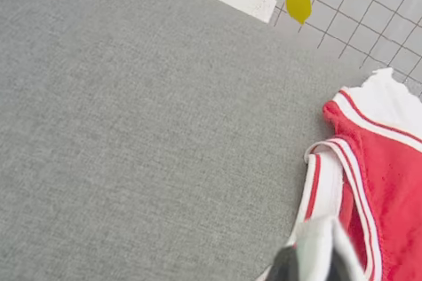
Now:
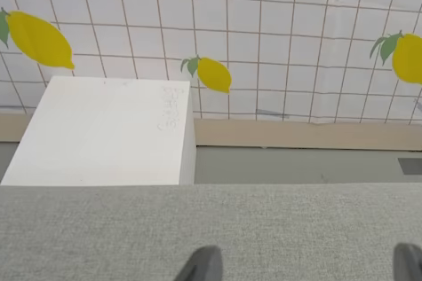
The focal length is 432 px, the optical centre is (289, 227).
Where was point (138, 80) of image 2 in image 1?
out of view
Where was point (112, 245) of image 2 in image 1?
[267, 39]
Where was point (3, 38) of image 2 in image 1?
out of view
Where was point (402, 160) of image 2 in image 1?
hidden
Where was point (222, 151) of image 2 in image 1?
hidden
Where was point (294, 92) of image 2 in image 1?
[353, 48]
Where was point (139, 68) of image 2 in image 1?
out of view
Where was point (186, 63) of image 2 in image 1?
out of view
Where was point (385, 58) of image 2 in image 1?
out of view
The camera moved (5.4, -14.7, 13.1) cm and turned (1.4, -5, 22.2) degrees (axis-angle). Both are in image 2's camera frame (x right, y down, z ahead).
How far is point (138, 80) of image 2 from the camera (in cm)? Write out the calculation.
Same point in image 1: out of view, so can't triangulate
Depth ≈ 70.9 cm
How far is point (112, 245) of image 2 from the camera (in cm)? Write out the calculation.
Same point in image 1: (267, 39)
Lens distortion: small
Without the rotation = (267, 39) rotated by (-1.4, 5, -22.2) degrees = (238, 67)
Parallax in y = 67 − 245 = -178 px
Pixels from centre = 67 − 227 = -160 px
Depth = (focal length × move down − pixels from centre × move ahead) ÷ parallax = (432 × (-14.7) − (-160) × 13.1) ÷ (-178) = (-6350.4 − (-2096)) ÷ (-178) = -4254.4 ÷ (-178) = 23.9 cm
